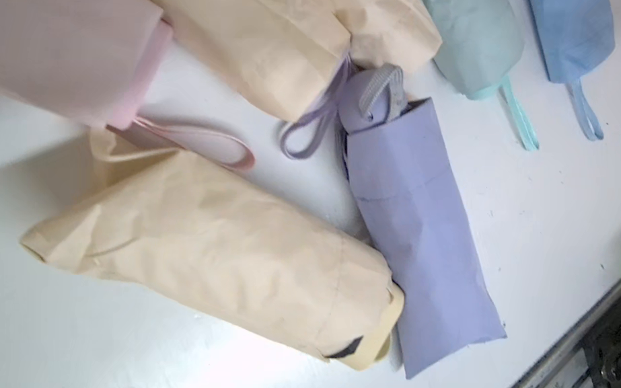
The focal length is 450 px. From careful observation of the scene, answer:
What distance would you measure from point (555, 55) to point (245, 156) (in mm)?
276

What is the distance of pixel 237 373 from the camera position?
0.901ft

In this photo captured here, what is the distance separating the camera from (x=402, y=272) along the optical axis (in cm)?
27.7

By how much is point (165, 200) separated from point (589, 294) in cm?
39.5

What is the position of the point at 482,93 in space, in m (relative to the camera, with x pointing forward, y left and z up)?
(0.321, -0.131, 0.071)

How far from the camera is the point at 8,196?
8.96 inches

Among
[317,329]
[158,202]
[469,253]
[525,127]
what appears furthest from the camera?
[525,127]

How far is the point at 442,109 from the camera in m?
0.33

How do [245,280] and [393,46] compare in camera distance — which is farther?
[393,46]

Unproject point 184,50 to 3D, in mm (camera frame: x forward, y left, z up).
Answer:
(252, 67, 74)

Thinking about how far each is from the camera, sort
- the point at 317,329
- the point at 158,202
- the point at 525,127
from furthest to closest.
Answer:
the point at 525,127
the point at 317,329
the point at 158,202

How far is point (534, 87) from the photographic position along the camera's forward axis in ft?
1.20

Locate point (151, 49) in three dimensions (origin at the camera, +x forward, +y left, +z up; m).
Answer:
(0.212, 0.070, 0.062)

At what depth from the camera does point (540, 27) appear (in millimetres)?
354

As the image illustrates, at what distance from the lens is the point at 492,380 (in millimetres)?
359

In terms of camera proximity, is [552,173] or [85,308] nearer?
[85,308]

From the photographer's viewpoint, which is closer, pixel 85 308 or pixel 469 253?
pixel 85 308

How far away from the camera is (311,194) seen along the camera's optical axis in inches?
11.32

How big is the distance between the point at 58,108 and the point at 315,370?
7.81 inches

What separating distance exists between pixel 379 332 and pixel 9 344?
0.18 m

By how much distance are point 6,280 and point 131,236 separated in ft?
0.23

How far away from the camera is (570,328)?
1.304ft

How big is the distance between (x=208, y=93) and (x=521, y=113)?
25.6 centimetres
